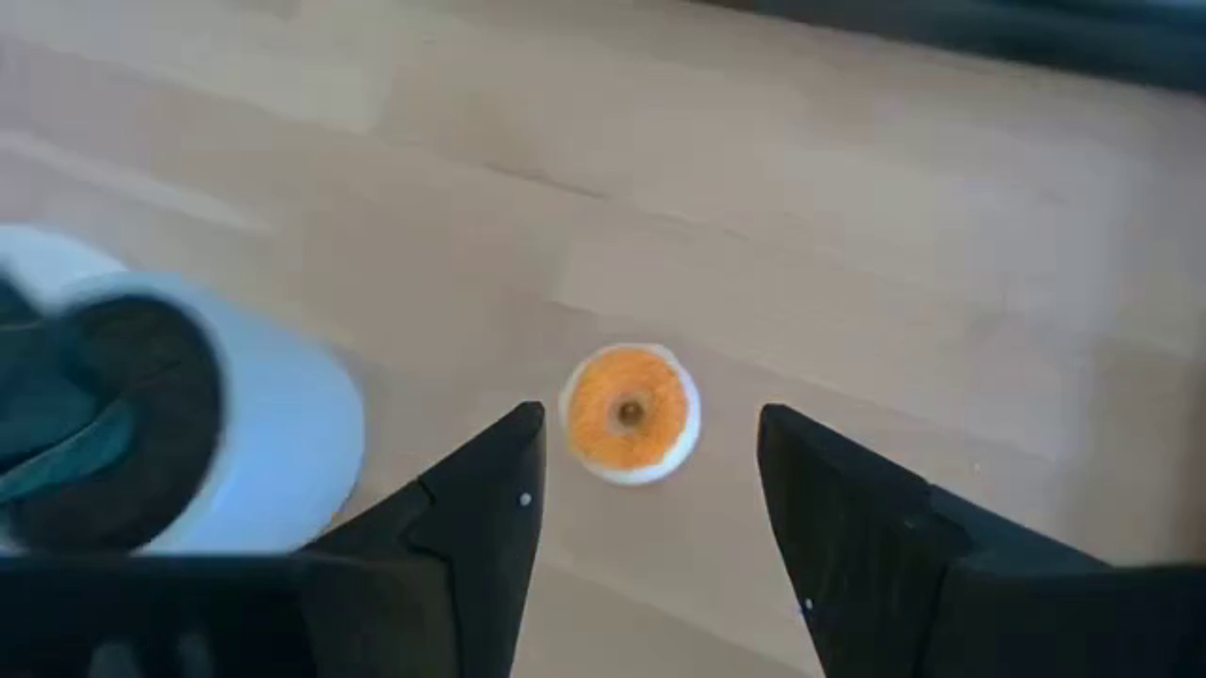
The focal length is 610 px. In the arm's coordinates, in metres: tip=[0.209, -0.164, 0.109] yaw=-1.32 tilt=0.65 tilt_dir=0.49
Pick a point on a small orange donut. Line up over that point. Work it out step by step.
Small orange donut: at (630, 411)
Spot straight below the gripper: (691, 474)
Gap right in the picture ~ -0.020 m
Gap up in the picture ~ 0.022 m
Picture right, in the arm's axes = (cos(yaw), sin(yaw)) = (cos(-1.32), sin(-1.32)) = (0.248, -0.969)
Picture up, in the arm's axes = (-sin(yaw), cos(yaw)) = (0.969, 0.248)
Move = gap right * picture right + gap up * picture up = -0.020 * (0.248, -0.969) + 0.022 * (0.969, 0.248) = (0.016, 0.025) m
Goal = tip + move = (0.209, -0.164) + (0.016, 0.025) = (0.225, -0.139) m
Distance to move = sqrt(0.016**2 + 0.025**2) = 0.030 m
Lined up already (within 0.02 m)? 0.030 >= 0.02, so no
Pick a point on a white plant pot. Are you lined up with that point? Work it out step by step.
White plant pot: at (227, 443)
Spot straight below the gripper: (691, 474)
Gap right in the picture ~ -0.123 m
Gap up in the picture ~ 0.006 m
Picture right, in the arm's axes = (cos(yaw), sin(yaw)) = (cos(-1.32), sin(-1.32)) = (0.248, -0.969)
Picture up, in the arm's axes = (-sin(yaw), cos(yaw)) = (0.969, 0.248)
Move = gap right * picture right + gap up * picture up = -0.123 * (0.248, -0.969) + 0.006 * (0.969, 0.248) = (-0.025, 0.121) m
Goal = tip + move = (0.209, -0.164) + (-0.025, 0.121) = (0.184, -0.043) m
Distance to move = sqrt((-0.025)**2 + 0.121**2) = 0.124 m
Lined up (within 0.02 m)? 0.124 >= 0.02, so no
